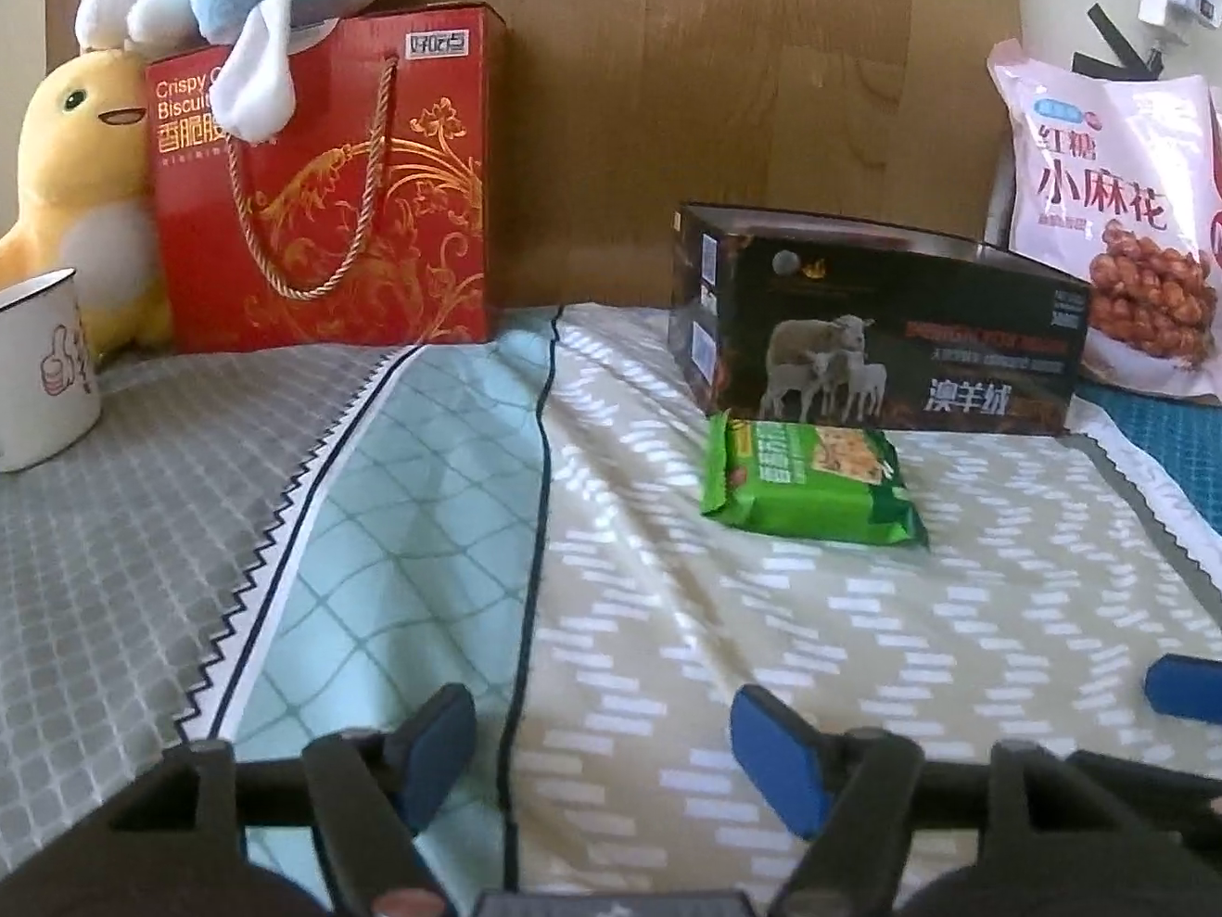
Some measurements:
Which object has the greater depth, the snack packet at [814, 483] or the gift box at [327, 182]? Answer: The gift box is the more distant one.
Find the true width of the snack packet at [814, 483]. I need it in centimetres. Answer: About 7.0 centimetres across.
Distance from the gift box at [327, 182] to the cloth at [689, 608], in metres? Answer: approx 0.304 metres
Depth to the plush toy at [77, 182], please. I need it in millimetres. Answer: The camera is 271 millimetres from the plush toy at [77, 182].
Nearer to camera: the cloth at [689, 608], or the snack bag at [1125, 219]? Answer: Should be the cloth.
